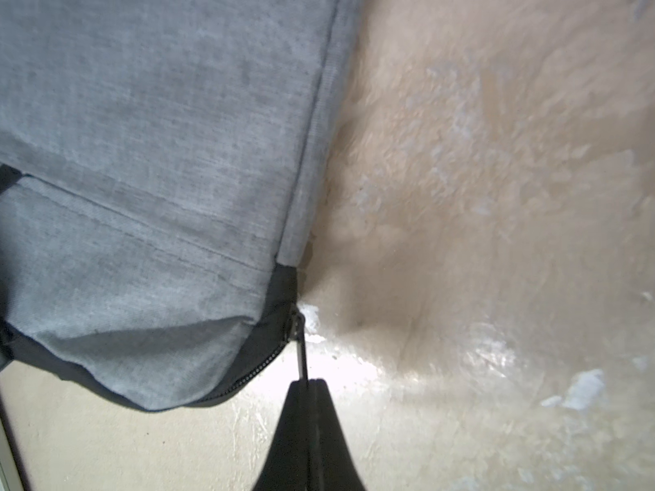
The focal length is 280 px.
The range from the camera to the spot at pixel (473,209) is 10.7cm.
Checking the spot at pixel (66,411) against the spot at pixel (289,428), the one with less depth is the spot at pixel (289,428).
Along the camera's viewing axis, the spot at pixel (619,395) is 10.6cm out.
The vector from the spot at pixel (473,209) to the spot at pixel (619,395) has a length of 8.0cm.
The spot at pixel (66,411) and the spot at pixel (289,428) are 21.1cm apart.
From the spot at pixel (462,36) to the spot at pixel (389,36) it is 2.5cm.
